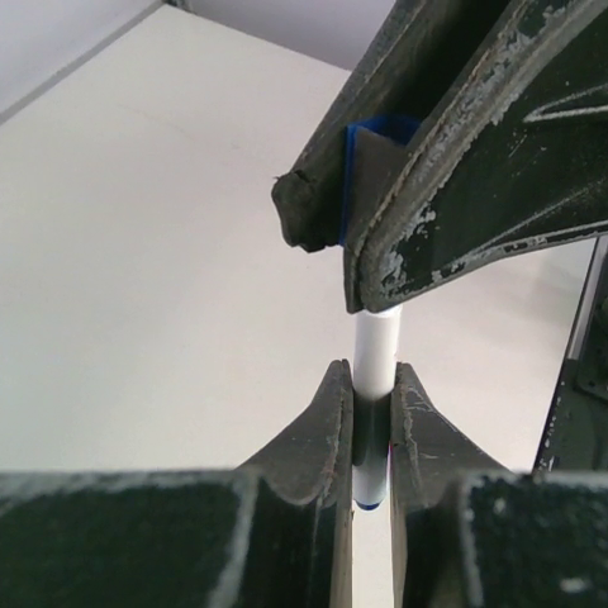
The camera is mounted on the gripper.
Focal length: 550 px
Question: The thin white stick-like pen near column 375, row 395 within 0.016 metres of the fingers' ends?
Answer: No.

